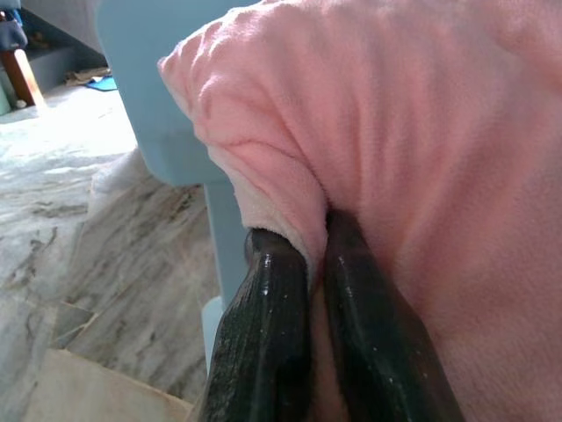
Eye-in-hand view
> Camera distance of the spot at pixel <179, 310>? Reply in plain English.
Measured from the camera, the spot at pixel <179, 310> is 0.849 m away.
> Ranking the spot at pixel <354, 69> and the spot at pixel <25, 189> by distance from the camera, which comes out farther? Reply in plain English.
Looking at the spot at pixel <354, 69> and the spot at pixel <25, 189>, the one further back is the spot at pixel <25, 189>.
> Give me the difference in range between the spot at pixel <283, 136> and the spot at pixel <342, 392>, the first being farther. Reply in plain English.
With the spot at pixel <342, 392> set to zero depth, the spot at pixel <283, 136> sits at 0.028 m.
> How far does the camera sit from the spot at pixel <421, 251>? Reply in plain English.
From the lens, the spot at pixel <421, 251> is about 0.084 m away.
> Would the spot at pixel <46, 200> be more than 2 m from the camera in this shot?
no
